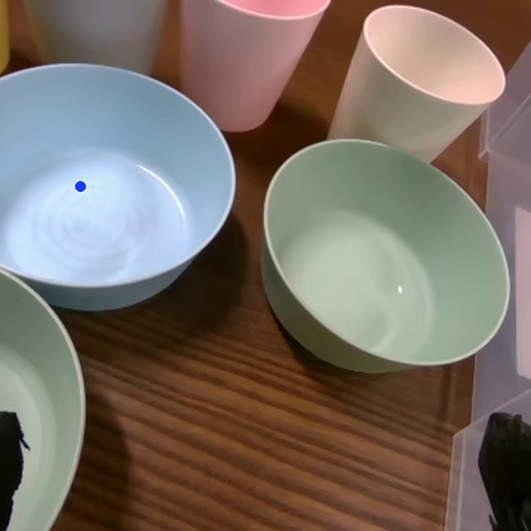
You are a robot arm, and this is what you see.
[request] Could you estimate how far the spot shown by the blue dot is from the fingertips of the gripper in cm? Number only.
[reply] 18.8
